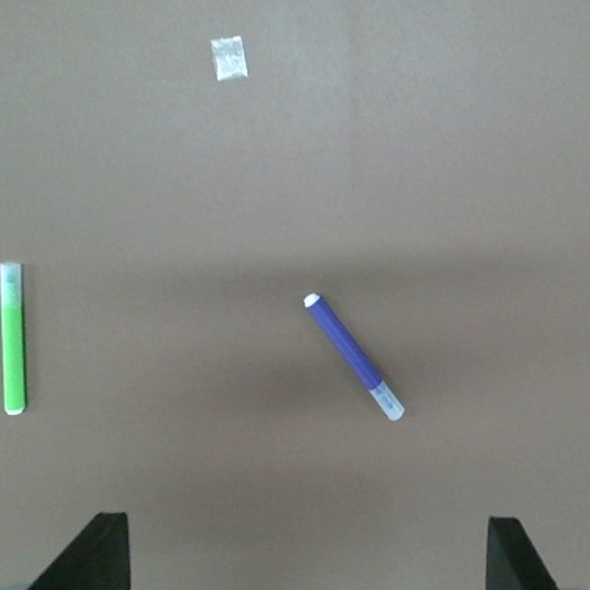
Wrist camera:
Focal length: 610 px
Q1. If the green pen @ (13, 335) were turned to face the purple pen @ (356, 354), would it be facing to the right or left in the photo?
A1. right

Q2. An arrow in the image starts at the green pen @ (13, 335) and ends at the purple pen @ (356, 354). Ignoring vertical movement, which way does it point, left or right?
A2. right

